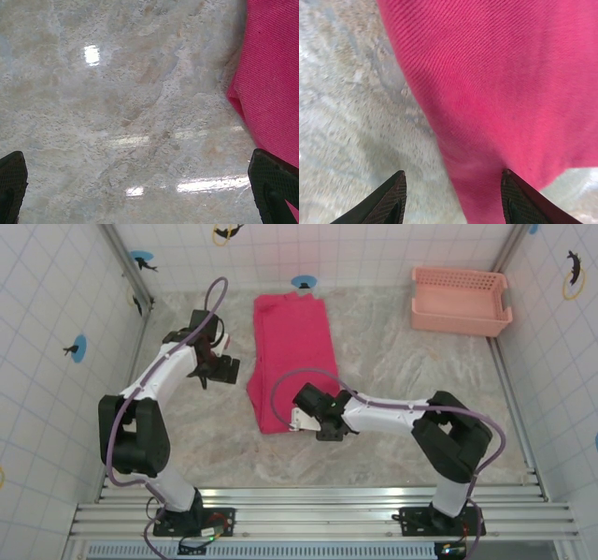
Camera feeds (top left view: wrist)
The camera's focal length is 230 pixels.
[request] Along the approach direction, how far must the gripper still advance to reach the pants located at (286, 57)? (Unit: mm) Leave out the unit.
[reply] 77
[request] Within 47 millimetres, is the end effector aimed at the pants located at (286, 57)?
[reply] No
